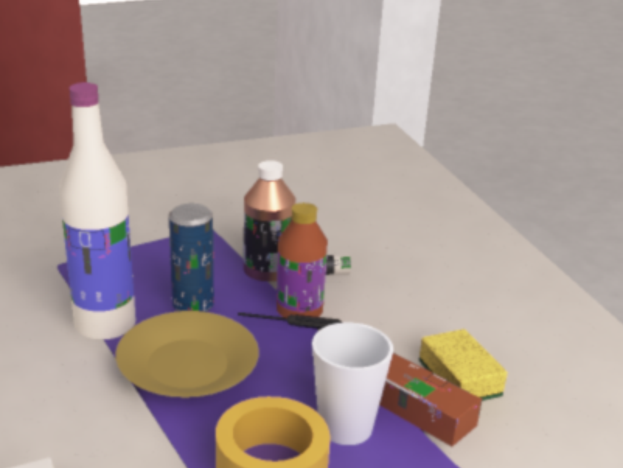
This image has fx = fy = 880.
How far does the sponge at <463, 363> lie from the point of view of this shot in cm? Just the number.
97
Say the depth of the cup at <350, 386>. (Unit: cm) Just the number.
84
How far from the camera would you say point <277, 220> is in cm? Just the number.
111
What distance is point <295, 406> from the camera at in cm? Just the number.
86
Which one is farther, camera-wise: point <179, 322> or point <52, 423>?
point <179, 322>
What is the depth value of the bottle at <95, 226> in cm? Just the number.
95
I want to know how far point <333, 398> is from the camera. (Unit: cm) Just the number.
86
